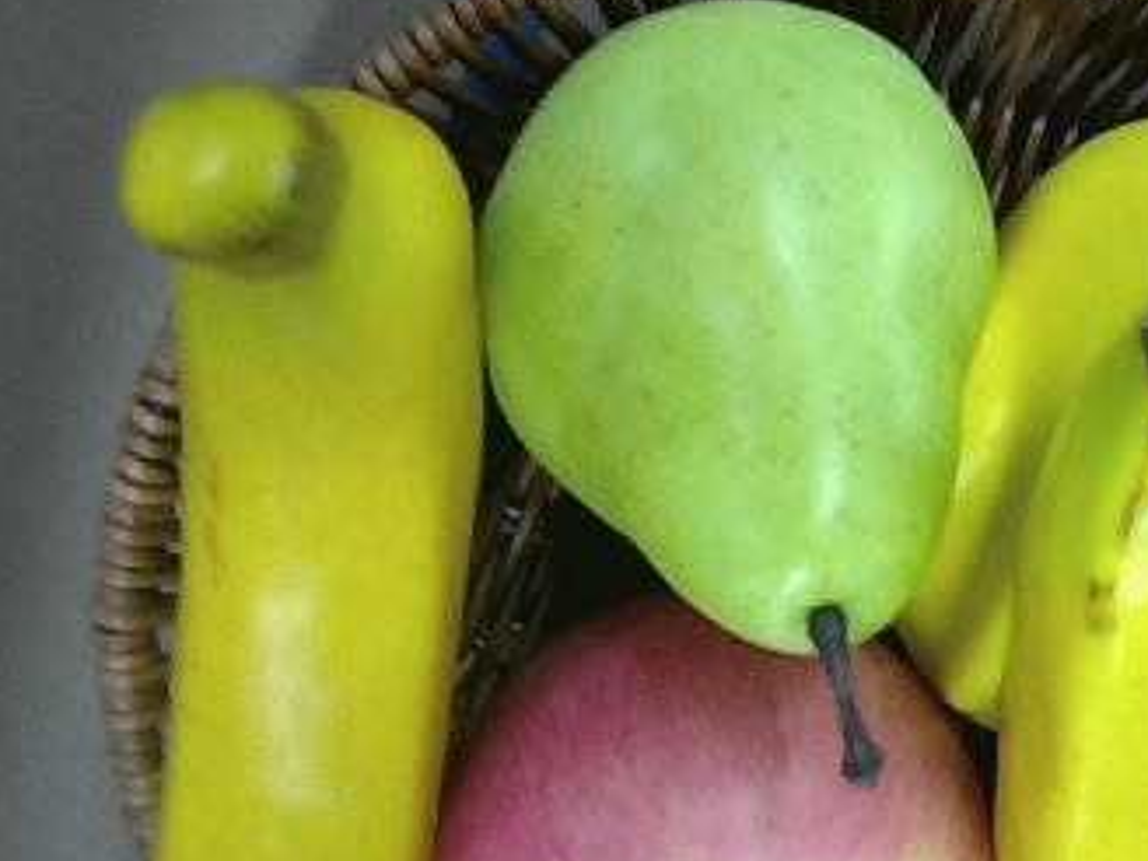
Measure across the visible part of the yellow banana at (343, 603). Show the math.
True size ≈ 3.6 cm
Endpoints: (181, 604), (461, 603)
Size in pixels = √((461 - 181)² + (604 - 603)²) = 280 px
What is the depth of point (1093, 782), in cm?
19.1
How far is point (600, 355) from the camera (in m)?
0.201
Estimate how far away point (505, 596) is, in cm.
27.3
